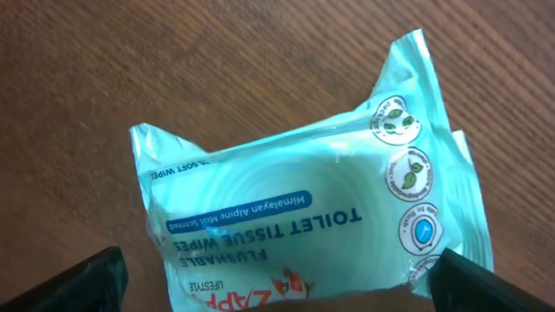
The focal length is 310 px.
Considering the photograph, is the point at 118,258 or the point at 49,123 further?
the point at 49,123

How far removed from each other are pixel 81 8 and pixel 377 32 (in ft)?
0.390

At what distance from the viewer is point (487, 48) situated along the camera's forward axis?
0.106 metres

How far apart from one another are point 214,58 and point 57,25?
0.070 m

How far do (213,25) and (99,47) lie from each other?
0.171 feet

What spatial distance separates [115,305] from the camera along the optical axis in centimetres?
9.1

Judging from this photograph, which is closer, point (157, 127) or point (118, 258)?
point (118, 258)

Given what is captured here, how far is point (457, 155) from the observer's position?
117mm

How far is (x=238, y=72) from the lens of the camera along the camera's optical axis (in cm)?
12.4

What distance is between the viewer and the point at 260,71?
122mm

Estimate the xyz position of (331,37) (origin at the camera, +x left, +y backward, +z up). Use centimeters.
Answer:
(-2.0, -11.3, 4.4)

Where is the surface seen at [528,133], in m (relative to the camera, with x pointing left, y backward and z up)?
(-0.095, -0.115, 0.008)

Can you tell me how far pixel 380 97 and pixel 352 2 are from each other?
0.117 ft

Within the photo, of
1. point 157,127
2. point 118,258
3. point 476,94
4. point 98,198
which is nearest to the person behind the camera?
point 118,258

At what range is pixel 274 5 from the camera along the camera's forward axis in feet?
0.368

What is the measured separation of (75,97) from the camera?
0.140 meters

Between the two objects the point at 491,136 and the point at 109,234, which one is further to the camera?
the point at 109,234

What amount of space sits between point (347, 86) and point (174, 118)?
0.075 metres

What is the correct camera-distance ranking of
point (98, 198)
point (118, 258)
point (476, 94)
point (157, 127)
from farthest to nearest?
1. point (98, 198)
2. point (157, 127)
3. point (476, 94)
4. point (118, 258)

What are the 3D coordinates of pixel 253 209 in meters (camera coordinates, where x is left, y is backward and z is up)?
(0.008, -0.103, -0.018)

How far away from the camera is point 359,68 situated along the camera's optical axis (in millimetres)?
116

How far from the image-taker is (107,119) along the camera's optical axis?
0.464 ft

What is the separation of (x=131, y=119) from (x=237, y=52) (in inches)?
2.33
